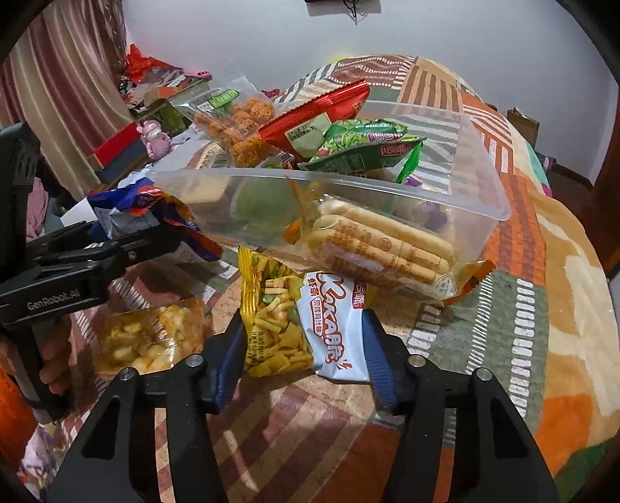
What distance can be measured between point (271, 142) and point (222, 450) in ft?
0.656

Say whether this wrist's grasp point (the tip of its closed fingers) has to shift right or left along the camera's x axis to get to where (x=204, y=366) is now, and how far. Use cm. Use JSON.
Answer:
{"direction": "left", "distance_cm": 3.5}

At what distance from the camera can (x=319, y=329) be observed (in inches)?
4.18

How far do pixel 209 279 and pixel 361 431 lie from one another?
0.470 feet

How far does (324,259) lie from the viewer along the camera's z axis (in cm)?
11.8

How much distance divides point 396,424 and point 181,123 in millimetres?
1671

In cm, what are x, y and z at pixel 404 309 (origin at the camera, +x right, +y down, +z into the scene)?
(6.0, 3.1, 13.1)

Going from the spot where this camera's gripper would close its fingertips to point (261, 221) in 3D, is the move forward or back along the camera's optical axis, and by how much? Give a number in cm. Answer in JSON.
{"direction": "forward", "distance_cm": 2.9}

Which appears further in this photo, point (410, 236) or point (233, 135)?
point (233, 135)

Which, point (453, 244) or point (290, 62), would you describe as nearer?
point (453, 244)

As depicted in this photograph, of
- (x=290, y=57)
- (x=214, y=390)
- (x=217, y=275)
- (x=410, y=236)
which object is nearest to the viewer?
(x=214, y=390)

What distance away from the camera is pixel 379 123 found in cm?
11.4

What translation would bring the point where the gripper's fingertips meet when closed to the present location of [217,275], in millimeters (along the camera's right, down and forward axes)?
(-65, -23, 43)

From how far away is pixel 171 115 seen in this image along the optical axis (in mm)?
1159

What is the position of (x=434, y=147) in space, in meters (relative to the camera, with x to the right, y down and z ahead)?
(0.145, -0.121, 0.215)

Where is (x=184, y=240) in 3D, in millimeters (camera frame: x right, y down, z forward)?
(-76, -11, 141)

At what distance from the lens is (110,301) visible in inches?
7.29

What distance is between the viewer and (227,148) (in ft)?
0.567

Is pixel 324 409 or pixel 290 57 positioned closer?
pixel 324 409

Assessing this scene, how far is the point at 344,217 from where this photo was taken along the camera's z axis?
0.359ft

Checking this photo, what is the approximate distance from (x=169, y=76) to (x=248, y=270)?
2.045m

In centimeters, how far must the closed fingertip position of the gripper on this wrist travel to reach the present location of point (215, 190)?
10.4

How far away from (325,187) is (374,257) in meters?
0.040

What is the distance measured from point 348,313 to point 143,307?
0.165 meters

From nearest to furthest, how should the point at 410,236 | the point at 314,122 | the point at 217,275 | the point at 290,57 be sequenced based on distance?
the point at 410,236
the point at 314,122
the point at 217,275
the point at 290,57

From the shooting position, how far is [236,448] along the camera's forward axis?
3.47 inches

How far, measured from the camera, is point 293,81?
1.268 m
